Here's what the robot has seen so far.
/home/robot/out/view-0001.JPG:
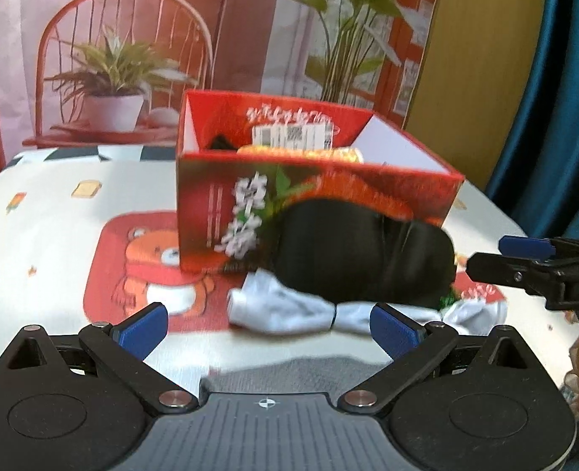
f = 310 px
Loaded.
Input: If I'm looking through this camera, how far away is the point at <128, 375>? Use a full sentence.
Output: The distance from the camera to the point at <128, 375> comes out to 6.4 centimetres.
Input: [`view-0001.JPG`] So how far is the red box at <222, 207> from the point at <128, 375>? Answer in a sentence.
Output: The point at <128, 375> lies at a distance from the red box at <222, 207> of about 21.3 centimetres.
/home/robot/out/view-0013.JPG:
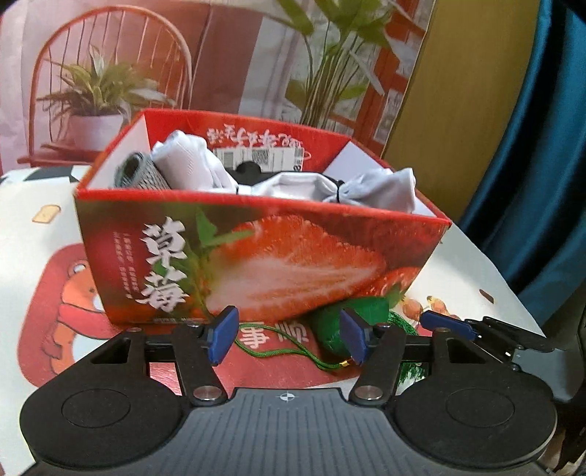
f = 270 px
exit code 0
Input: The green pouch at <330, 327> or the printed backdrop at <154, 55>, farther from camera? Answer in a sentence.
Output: Given the green pouch at <330, 327> and the printed backdrop at <154, 55>, the farther one from the lens is the printed backdrop.
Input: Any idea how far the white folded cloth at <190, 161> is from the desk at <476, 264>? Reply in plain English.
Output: Straight-line distance, the white folded cloth at <190, 161> to the desk at <476, 264>: 53.4 centimetres.
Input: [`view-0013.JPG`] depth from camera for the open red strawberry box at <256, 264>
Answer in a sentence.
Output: The depth of the open red strawberry box at <256, 264> is 19.5 centimetres.
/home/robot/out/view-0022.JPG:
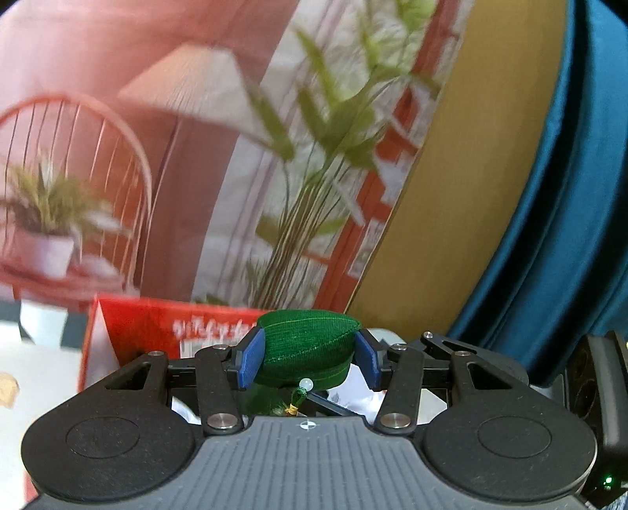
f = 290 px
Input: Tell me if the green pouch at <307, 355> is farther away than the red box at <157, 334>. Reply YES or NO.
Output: NO
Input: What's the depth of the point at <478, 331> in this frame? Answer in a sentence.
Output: The distance between the lens and the point at <478, 331> is 66.3 centimetres.
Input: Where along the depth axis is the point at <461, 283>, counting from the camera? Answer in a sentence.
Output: From the viewpoint of this photo, the point at <461, 283> is 68.9 centimetres away.
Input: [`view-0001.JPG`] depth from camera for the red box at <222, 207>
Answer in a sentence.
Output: The red box at <222, 207> lies at roughly 26.7 centimetres from the camera.
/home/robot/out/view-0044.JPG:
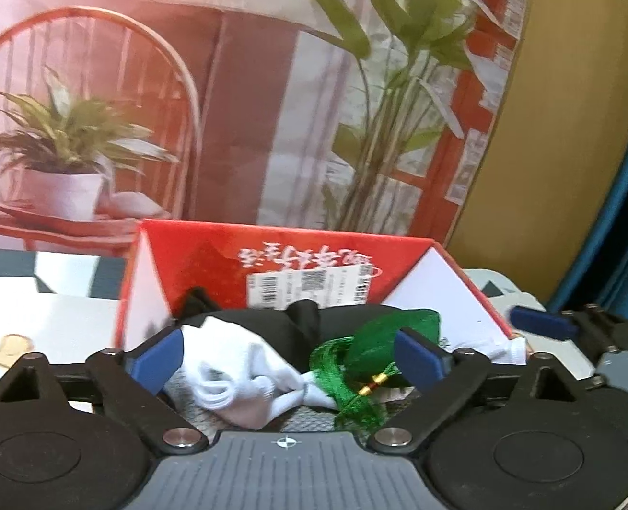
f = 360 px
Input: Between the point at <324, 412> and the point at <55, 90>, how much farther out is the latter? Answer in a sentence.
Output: The front-to-back separation from the point at <324, 412> back to the point at <55, 90> is 15.2 centimetres.
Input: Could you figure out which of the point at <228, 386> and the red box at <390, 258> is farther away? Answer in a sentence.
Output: Of the point at <228, 386> and the red box at <390, 258>, the camera is farther from the red box at <390, 258>.
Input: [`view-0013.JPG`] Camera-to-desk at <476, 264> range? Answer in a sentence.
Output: The distance between the lens and the desk at <476, 264> is 45.6 centimetres.
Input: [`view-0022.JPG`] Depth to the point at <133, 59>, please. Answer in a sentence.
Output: Seen from the camera, the point at <133, 59> lies at a depth of 32.7 centimetres.
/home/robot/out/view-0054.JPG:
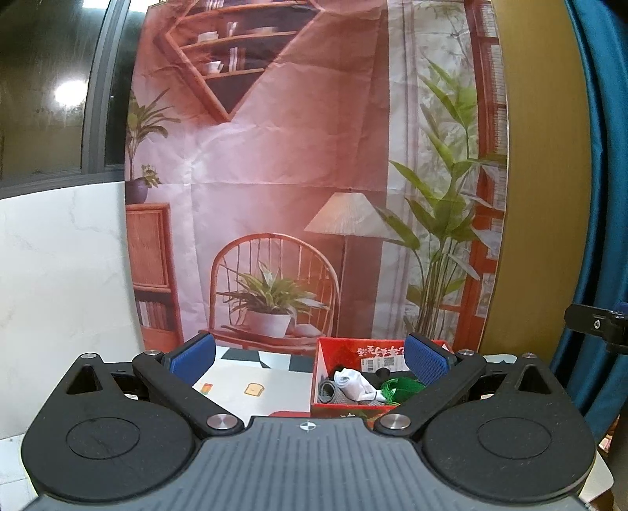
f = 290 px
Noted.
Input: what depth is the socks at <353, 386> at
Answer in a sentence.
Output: Measured from the camera, the socks at <353, 386> are 48.7 centimetres away.
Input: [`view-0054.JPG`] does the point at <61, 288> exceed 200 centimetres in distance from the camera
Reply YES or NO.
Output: NO
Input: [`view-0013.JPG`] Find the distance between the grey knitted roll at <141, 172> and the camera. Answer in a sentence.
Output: The grey knitted roll at <141, 172> sits 15.6 centimetres from the camera.
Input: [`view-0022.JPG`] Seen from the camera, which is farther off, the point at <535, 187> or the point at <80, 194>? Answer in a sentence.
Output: Depth comparison of the point at <535, 187> and the point at <80, 194>: the farther is the point at <535, 187>.
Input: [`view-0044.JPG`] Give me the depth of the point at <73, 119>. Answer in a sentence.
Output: The z-distance from the camera to the point at <73, 119> is 41.3 centimetres.
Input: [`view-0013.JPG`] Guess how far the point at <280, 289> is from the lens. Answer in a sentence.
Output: The camera is separated from the point at <280, 289> by 22.1 centimetres.
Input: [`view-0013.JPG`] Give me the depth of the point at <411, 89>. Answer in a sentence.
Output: The distance from the camera to the point at <411, 89> is 58.1 centimetres.
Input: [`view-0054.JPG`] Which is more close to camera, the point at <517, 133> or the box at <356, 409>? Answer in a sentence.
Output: For the point at <517, 133> versus the box at <356, 409>, closer to the camera is the box at <356, 409>.
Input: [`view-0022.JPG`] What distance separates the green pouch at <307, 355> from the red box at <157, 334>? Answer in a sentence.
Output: The segment joining the green pouch at <307, 355> and the red box at <157, 334> has a length of 23.9 centimetres.
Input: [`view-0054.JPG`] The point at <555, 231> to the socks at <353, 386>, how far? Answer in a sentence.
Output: As the crow flies, the point at <555, 231> to the socks at <353, 386> is 75.0 centimetres.
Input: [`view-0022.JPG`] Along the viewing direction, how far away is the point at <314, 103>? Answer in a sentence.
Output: The camera is separated from the point at <314, 103> by 49.0 centimetres.
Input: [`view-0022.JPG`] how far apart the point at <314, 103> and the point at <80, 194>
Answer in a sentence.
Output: The vector from the point at <314, 103> to the point at <80, 194> has a length of 45.8 centimetres.
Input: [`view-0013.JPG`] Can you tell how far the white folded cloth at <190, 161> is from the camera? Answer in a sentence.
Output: The z-distance from the camera to the white folded cloth at <190, 161> is 18.8 centimetres.
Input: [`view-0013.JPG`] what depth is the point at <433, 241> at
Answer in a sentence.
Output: The point at <433, 241> has a depth from the camera of 23.9 centimetres.
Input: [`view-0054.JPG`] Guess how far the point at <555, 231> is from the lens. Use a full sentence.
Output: The distance from the camera to the point at <555, 231> comes out to 64.7 centimetres.
